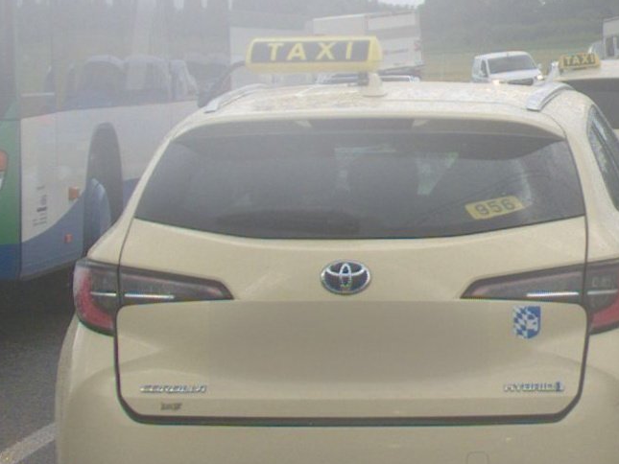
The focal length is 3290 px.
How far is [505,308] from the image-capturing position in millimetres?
8311

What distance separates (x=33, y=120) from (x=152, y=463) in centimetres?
966

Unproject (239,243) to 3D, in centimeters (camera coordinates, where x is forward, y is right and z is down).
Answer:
(851, -18, 3)

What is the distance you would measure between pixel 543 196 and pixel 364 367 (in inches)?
39.0

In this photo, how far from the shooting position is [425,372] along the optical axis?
834 cm

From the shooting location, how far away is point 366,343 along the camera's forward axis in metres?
8.29

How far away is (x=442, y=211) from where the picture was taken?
33.6 feet

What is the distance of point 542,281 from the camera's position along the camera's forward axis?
8.31m

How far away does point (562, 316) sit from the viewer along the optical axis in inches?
328

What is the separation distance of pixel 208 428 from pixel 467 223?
212 cm

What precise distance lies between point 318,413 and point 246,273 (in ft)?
1.31

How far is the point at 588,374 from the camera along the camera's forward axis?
27.2 feet

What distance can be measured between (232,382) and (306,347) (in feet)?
0.67

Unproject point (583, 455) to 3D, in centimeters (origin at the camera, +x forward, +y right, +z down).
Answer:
(822, 69, 56)

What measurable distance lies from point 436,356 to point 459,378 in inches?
3.4

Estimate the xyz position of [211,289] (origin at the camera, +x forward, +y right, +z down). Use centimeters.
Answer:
(837, -25, 14)

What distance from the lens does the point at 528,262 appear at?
835 centimetres

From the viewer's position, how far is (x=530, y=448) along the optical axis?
8196 millimetres
